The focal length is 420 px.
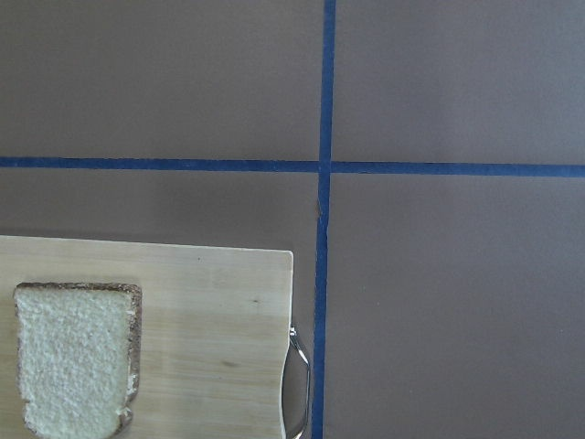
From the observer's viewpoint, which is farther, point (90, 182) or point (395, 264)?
point (90, 182)

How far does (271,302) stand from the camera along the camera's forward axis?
0.364m

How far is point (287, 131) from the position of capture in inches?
14.84

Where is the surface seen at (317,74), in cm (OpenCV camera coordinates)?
(2.1, -12.8, 37.5)

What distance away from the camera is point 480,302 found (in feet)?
1.187

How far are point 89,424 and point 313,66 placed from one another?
1.217ft

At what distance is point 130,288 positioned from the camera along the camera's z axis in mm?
362

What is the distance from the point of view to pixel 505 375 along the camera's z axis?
14.15 inches

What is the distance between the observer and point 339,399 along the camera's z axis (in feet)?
1.215

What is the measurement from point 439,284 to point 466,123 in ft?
0.464

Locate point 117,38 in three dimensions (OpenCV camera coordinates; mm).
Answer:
(-163, -166, 391)

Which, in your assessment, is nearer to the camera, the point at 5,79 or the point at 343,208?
the point at 343,208

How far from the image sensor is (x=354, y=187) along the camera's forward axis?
0.372 m

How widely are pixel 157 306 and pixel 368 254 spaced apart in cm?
19.1

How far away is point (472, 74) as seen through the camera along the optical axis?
36.4cm

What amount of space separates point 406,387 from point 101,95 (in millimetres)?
380

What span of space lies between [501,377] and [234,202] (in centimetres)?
27.5

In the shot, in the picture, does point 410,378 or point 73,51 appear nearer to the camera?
point 410,378

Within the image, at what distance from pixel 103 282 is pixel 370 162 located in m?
0.260

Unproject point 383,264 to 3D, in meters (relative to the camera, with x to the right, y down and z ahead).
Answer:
(0.078, 0.041, 0.369)

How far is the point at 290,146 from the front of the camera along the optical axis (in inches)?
14.83
